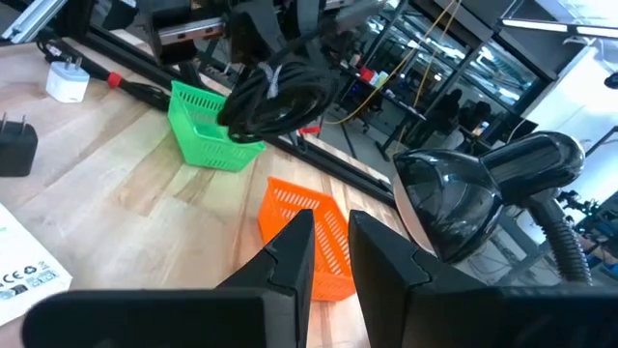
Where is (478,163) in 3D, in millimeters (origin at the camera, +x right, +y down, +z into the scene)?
(164, -8, 300)

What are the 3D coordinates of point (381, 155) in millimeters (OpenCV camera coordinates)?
(872, -194, 3679)

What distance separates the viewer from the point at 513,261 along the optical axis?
303.9 cm

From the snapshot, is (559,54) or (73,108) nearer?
(73,108)

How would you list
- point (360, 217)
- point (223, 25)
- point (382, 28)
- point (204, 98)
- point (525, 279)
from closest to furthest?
1. point (360, 217)
2. point (223, 25)
3. point (204, 98)
4. point (525, 279)
5. point (382, 28)

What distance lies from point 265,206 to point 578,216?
3513mm

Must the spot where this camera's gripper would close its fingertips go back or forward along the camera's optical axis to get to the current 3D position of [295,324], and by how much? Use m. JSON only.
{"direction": "back", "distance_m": 0.050}

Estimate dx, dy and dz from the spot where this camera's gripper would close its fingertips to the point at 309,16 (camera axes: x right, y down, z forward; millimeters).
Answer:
(-9, -134, 126)

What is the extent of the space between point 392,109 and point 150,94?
3553 mm

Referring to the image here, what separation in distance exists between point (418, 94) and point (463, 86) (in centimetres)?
56.2

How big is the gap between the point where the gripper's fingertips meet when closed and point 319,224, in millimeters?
350

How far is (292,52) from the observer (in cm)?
22.0

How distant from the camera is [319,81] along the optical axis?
0.659 feet

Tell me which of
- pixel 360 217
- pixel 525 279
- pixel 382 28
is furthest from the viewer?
pixel 382 28

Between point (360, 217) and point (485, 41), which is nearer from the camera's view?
point (360, 217)

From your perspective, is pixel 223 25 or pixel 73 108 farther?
pixel 73 108

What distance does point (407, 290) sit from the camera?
6.0cm

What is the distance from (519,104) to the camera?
372.6 centimetres

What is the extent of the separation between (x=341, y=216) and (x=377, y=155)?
324.7 cm

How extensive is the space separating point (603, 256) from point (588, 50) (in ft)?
7.67

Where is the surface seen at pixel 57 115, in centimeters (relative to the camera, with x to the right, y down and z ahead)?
(-29.5, -6.6, 36.7)

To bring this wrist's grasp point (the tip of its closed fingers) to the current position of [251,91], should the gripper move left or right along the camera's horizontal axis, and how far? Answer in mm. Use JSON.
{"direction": "left", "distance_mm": 43}

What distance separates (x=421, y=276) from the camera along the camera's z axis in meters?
0.06

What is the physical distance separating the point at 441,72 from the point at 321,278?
388.2 cm

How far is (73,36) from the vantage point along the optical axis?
1.732ft

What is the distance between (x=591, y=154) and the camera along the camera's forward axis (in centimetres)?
341.6

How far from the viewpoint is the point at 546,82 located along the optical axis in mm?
3656
